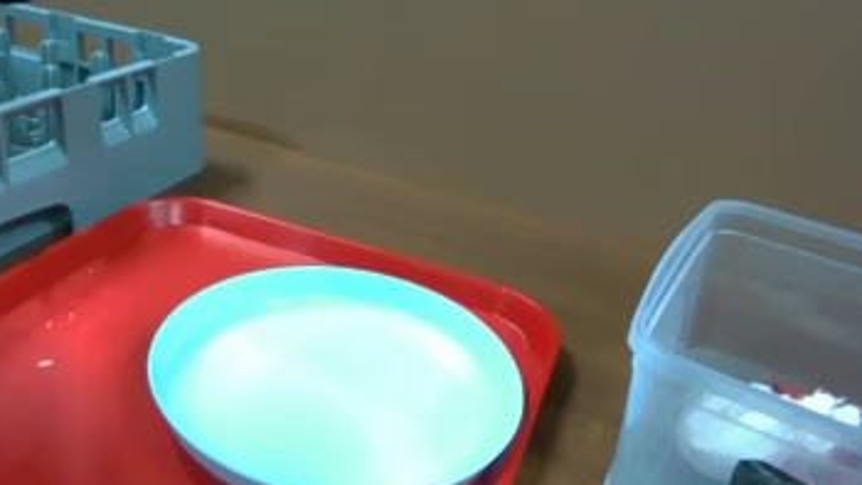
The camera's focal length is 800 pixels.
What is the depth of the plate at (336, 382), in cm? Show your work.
Actual size ≈ 18.1 cm
Edge pixels: (148, 368), (520, 414)
Apparent size = √((520 - 148)² + (414 - 368)²) = 375 px
Depth = focal length × actual size / apparent size = 800 × 18.1 / 375 = 38.6 cm
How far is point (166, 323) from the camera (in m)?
0.420
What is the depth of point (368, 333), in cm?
45.2
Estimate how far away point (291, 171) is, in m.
0.674
